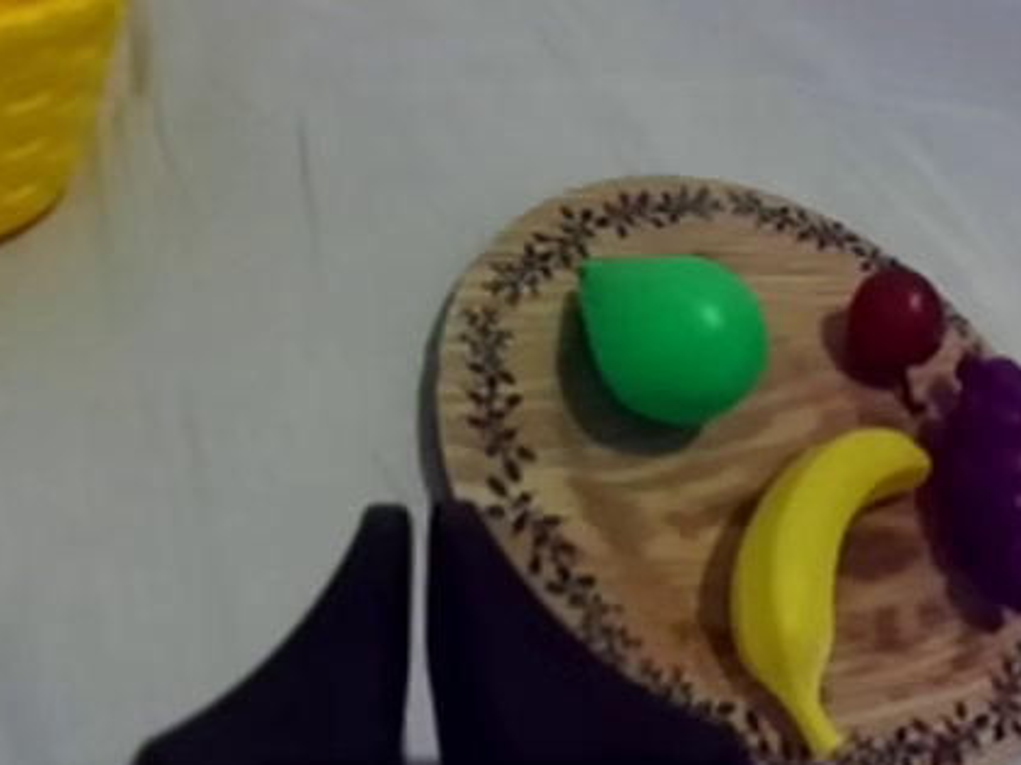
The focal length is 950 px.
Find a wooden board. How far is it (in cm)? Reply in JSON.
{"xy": [561, 542], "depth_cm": 32.7}
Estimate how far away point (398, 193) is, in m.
0.438
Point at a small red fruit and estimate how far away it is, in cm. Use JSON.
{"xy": [897, 322], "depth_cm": 38.3}
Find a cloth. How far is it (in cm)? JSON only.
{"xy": [28, 512], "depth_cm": 30.8}
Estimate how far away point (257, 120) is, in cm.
46.0
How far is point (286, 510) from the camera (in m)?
0.326
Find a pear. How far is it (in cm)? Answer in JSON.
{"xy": [671, 337], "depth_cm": 33.9}
